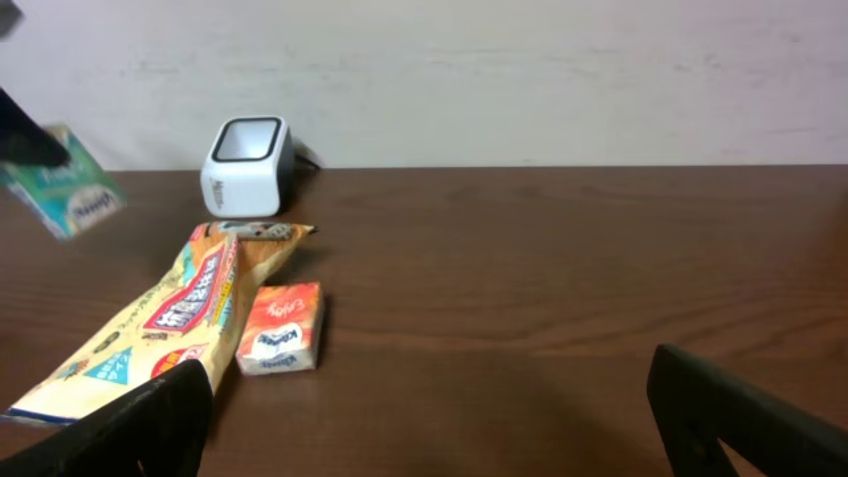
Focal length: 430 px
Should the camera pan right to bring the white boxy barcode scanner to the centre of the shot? no
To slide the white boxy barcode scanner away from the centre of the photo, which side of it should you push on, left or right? right
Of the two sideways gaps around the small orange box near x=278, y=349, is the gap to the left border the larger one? no
